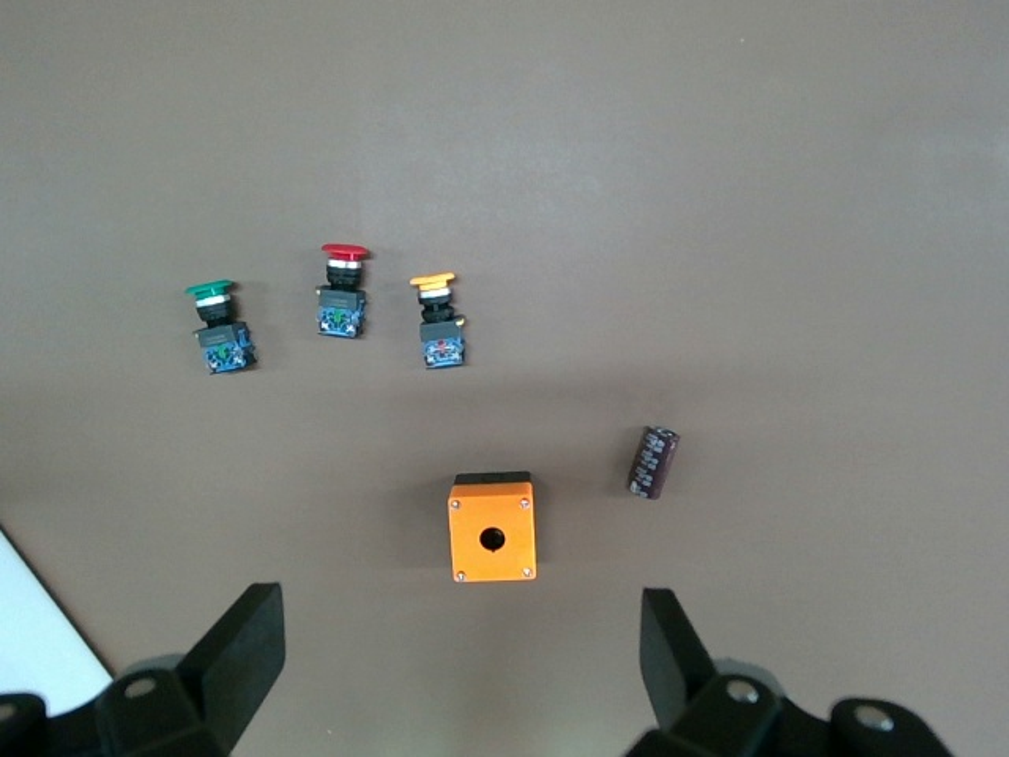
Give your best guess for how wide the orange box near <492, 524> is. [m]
0.071 meters

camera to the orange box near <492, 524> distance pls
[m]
0.518 meters

